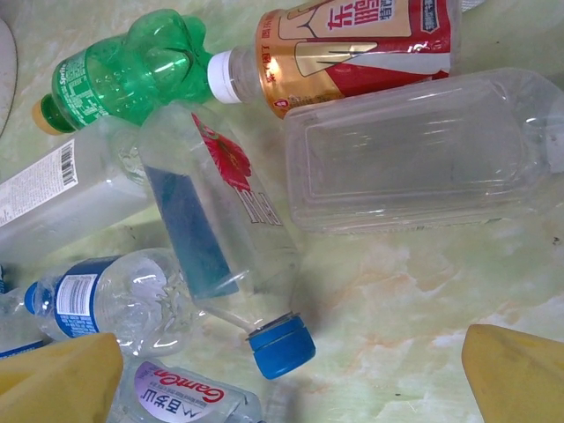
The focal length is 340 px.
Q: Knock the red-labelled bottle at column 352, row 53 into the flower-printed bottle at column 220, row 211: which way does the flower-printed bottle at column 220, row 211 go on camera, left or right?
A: left
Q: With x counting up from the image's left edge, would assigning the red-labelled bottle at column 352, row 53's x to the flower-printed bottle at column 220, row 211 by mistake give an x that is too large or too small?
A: too large
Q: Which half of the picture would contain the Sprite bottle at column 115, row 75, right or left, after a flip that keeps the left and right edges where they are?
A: left
